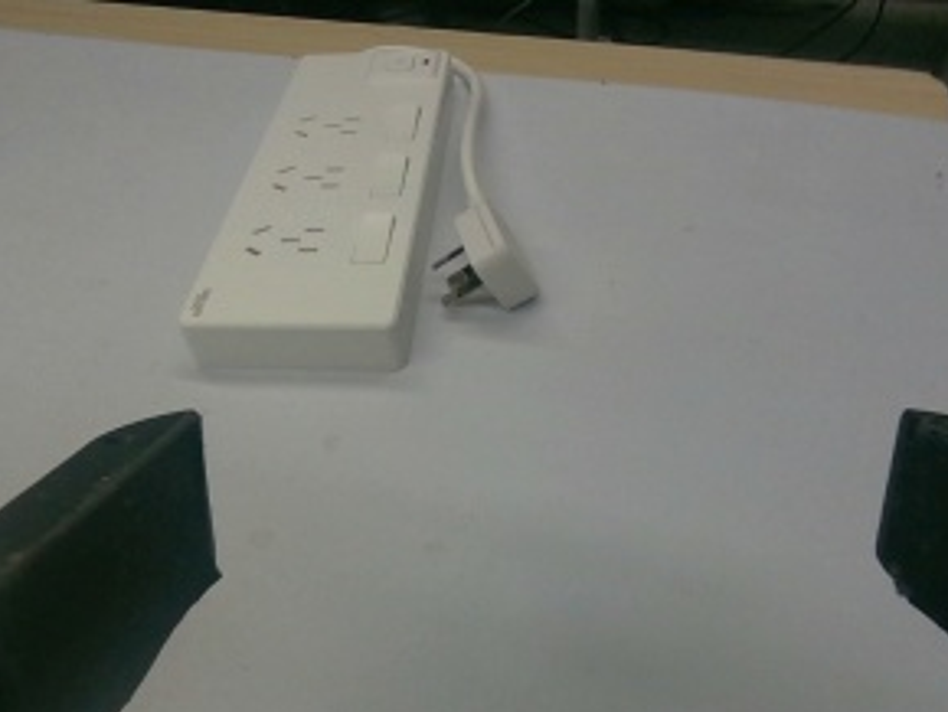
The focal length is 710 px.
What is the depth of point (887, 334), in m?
0.276
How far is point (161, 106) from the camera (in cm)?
42.7
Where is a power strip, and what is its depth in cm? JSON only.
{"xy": [305, 289], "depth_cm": 27.7}
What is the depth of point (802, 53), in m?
1.609
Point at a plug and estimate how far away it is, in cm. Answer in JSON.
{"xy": [495, 272], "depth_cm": 27.5}
